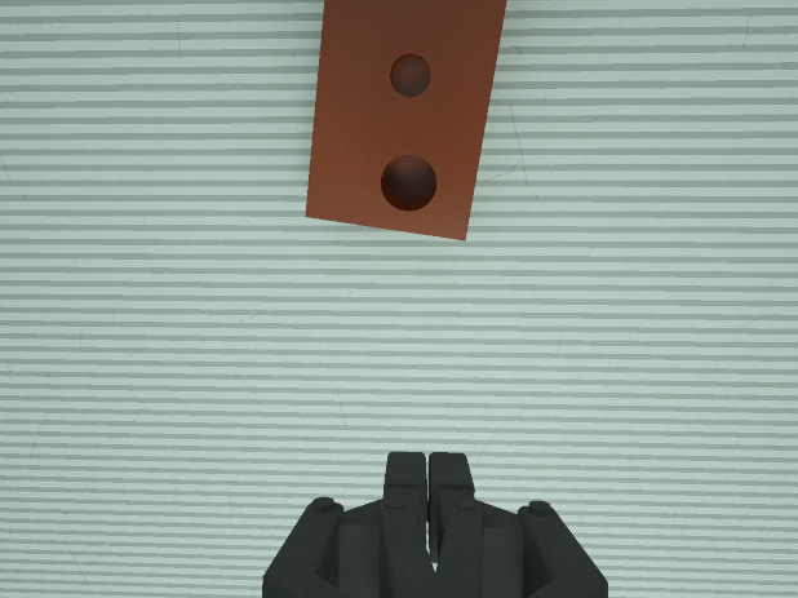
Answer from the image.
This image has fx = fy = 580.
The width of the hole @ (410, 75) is 2 cm.
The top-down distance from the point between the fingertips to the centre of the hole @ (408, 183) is 7 cm.
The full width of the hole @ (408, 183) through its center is 3 cm.
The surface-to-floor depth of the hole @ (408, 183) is 3 cm.
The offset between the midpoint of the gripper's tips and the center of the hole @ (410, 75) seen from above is 11 cm.
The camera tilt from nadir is 18 degrees.
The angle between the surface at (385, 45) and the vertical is 90 degrees.
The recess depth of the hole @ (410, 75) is 1 cm.
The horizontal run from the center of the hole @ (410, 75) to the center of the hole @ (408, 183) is 5 cm.
